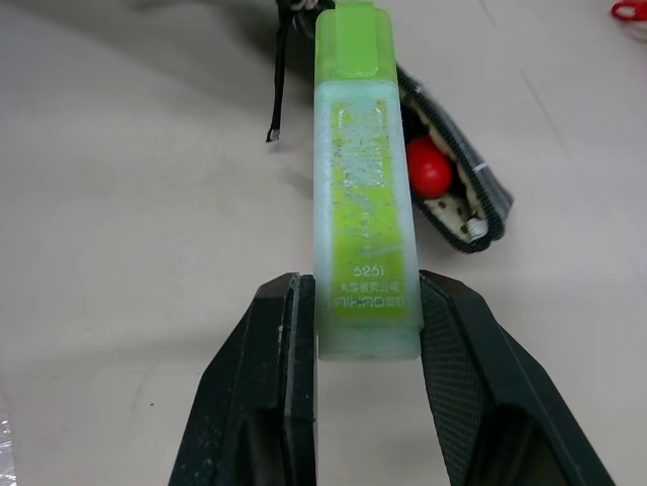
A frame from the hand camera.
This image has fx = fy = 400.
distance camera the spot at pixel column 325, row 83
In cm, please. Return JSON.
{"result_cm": 11.4}
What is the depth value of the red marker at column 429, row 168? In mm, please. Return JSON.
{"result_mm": 184}
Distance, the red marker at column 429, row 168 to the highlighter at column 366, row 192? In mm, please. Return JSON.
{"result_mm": 96}
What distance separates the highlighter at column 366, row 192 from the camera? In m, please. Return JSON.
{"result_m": 0.099}
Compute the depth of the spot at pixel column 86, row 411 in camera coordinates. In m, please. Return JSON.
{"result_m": 0.157}
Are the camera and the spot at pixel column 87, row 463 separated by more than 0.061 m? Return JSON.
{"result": true}
